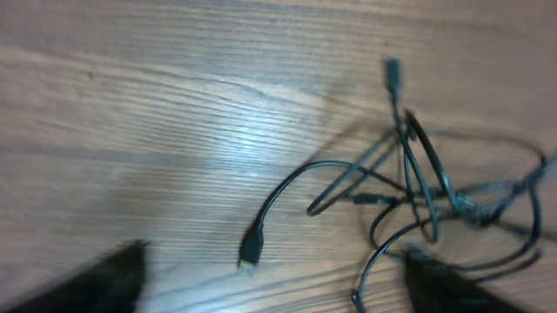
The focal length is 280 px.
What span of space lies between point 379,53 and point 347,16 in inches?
1.94

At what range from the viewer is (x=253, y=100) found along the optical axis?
0.252m

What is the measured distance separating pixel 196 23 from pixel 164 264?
0.670ft

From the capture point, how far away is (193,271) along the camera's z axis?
237 millimetres

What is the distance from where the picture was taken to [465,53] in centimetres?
32.2

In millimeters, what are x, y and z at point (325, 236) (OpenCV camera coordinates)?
(44, 76, 271)

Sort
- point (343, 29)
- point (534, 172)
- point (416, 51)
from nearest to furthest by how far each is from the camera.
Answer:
point (343, 29) < point (416, 51) < point (534, 172)

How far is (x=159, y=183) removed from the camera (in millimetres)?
230

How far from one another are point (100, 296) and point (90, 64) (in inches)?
8.31

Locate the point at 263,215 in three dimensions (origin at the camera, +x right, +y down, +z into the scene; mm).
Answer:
(-15, 52, 253)

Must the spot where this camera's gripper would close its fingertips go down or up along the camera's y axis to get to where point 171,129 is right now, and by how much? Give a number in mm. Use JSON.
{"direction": "up", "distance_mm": 57}

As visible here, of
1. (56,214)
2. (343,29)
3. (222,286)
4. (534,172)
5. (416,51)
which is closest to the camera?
(56,214)

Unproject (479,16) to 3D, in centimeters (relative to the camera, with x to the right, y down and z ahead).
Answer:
(23.4, -16.4, 32.8)

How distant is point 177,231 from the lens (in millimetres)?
234

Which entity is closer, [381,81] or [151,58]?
[151,58]

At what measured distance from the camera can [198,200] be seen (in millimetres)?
239

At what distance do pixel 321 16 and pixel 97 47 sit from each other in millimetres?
196

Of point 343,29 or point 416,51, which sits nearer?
point 343,29

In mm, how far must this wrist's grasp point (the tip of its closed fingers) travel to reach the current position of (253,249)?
165

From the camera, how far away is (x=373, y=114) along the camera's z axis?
287 millimetres

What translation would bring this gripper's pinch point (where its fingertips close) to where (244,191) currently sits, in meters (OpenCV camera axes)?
(-0.030, -0.003, 0.154)

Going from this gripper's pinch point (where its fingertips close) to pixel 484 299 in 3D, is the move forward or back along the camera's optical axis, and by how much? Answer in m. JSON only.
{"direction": "back", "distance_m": 0.035}

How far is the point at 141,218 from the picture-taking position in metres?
0.226

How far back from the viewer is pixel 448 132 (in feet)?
1.032

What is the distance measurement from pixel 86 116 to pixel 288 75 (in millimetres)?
169

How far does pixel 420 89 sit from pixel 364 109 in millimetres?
75

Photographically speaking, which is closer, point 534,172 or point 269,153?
point 269,153
